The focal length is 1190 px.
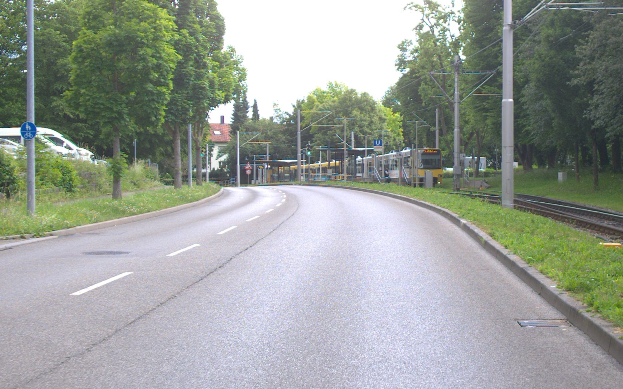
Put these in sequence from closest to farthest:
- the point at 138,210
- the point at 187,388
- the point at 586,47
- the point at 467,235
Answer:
the point at 187,388, the point at 467,235, the point at 138,210, the point at 586,47

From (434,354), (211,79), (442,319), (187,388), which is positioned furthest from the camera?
(211,79)

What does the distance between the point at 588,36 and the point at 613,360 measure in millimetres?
50841

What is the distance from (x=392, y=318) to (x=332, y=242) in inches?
446

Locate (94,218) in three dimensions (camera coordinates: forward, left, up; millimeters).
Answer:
(28902, 5247, -573)

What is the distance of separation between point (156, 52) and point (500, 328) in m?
25.3

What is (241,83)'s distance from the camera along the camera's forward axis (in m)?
62.3

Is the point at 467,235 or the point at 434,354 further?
the point at 467,235

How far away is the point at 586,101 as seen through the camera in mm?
57571

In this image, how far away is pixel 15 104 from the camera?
3110 inches

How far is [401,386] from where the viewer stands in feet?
27.0

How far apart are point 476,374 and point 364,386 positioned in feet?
3.28

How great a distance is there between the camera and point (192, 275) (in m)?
16.5

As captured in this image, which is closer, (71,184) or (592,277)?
(592,277)

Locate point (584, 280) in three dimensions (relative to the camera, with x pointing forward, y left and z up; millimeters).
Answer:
(13569, -3107, -970)

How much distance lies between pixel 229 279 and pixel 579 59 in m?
44.9

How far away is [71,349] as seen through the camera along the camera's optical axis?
981 centimetres

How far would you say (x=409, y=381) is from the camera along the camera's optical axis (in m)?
8.42

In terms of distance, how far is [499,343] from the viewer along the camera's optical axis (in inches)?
402

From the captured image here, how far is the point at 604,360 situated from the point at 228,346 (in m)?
3.07

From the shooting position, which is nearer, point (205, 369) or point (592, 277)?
point (205, 369)

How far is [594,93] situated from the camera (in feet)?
188

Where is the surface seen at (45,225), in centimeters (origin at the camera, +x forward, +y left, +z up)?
(2550, 568, -66)
